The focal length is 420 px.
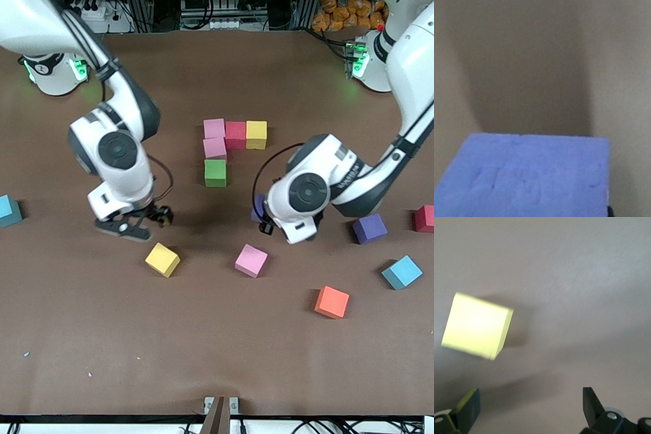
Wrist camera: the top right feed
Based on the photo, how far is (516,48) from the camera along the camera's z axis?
22.4 centimetres

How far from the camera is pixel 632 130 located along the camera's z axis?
0.733 feet

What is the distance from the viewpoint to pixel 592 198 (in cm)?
13.7

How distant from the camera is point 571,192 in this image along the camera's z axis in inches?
5.55

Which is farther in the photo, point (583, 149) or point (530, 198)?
point (583, 149)

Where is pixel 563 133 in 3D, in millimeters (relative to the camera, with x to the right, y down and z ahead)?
(12, 14, 235)

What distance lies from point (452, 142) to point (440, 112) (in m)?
0.02

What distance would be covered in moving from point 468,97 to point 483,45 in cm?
3.3

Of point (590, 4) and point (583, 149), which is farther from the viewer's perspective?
point (590, 4)

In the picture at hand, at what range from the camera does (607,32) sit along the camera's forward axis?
208mm

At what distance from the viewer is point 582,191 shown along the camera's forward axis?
0.14 m

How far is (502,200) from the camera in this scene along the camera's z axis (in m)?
0.14

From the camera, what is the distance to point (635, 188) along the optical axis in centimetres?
23.6

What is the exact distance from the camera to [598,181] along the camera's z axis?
5.75 inches

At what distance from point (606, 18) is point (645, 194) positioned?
100 millimetres

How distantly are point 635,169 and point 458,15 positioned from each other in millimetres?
127

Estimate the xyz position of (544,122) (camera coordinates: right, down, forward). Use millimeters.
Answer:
(1, 8, 236)

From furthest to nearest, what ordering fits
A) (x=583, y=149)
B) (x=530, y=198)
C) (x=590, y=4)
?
1. (x=590, y=4)
2. (x=583, y=149)
3. (x=530, y=198)

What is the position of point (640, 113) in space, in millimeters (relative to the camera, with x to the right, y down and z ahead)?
(51, 3, 219)

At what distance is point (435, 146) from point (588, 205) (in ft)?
0.50

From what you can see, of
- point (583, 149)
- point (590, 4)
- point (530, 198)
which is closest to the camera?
point (530, 198)

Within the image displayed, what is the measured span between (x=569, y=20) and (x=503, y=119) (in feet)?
0.23
